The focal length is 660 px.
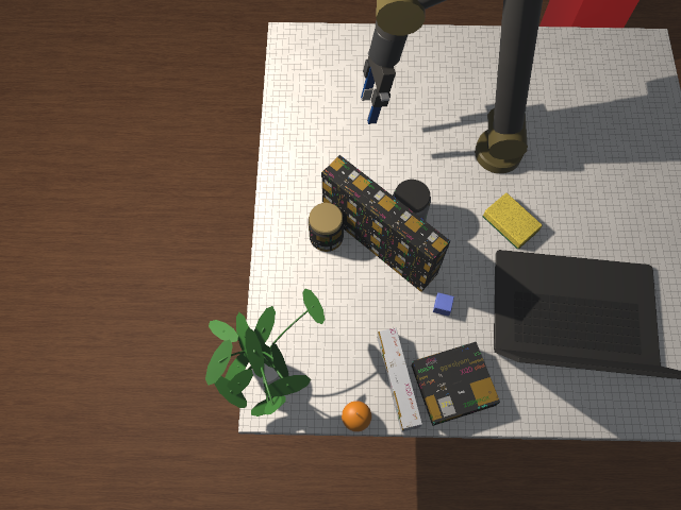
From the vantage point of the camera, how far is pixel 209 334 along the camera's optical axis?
231.1 cm

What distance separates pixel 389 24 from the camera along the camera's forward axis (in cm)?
117.2

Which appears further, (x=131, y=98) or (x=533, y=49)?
(x=131, y=98)

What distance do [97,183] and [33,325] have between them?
58.4 centimetres

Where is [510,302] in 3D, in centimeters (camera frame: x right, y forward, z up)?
(36.7, 143.2, -10.2)

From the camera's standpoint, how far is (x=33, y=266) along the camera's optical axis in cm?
240.5

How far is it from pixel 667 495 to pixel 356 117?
1571 mm

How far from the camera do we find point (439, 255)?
1311mm

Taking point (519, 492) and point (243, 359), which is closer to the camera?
point (243, 359)

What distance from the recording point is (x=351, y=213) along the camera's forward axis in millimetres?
1400

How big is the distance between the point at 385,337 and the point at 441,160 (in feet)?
1.548

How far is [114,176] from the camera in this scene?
2549mm

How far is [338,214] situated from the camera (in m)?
1.410

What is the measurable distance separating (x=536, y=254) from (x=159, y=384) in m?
1.373

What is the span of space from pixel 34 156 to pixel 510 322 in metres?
2.012

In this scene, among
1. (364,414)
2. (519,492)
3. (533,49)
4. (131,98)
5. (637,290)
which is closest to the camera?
(533,49)

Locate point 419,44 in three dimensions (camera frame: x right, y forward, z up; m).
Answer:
(0.205, 1.714, 0.546)

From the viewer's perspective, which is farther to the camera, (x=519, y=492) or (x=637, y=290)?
(x=519, y=492)

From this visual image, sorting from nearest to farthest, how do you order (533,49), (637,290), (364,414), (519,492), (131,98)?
(533,49), (364,414), (637,290), (519,492), (131,98)

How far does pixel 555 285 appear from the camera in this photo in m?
1.448

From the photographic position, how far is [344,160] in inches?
53.70

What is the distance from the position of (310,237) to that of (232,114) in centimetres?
135.4

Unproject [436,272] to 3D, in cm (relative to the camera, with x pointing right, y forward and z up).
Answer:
(20.9, 143.6, -3.8)
